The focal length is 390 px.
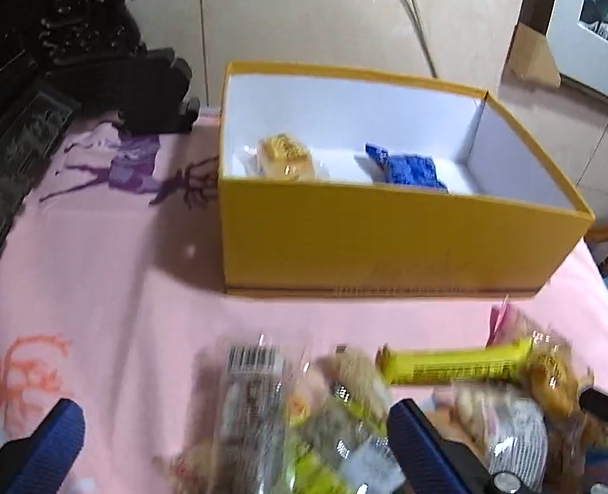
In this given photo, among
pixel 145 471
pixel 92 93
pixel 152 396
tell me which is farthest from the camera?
pixel 92 93

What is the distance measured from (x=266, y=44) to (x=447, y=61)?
0.279 meters

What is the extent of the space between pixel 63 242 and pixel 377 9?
19.87 inches

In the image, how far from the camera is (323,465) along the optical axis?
203 millimetres

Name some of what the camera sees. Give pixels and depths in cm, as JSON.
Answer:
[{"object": "box", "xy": [396, 235], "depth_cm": 27.6}, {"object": "blue packet", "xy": [407, 169], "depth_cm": 42.9}, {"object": "golden cake packet", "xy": [288, 159], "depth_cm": 40.2}, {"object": "pink cloth", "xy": [122, 295], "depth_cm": 30.4}]

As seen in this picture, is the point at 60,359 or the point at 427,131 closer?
the point at 60,359

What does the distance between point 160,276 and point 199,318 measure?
57 mm

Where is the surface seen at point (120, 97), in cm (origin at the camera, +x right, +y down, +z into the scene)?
(-22.9, -20.4, 43.8)

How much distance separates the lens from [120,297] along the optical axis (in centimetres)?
30.2

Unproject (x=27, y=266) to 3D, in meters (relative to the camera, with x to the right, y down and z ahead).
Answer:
(-0.264, 0.012, 0.302)

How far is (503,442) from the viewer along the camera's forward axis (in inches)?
8.42

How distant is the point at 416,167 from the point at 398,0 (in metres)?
0.258

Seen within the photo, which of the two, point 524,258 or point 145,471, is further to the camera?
point 524,258

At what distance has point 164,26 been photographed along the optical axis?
0.453 metres

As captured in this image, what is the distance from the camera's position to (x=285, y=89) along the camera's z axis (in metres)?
0.415

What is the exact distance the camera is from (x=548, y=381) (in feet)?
0.772

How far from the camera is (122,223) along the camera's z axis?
36.5 cm

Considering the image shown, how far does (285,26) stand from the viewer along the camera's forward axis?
48.2cm
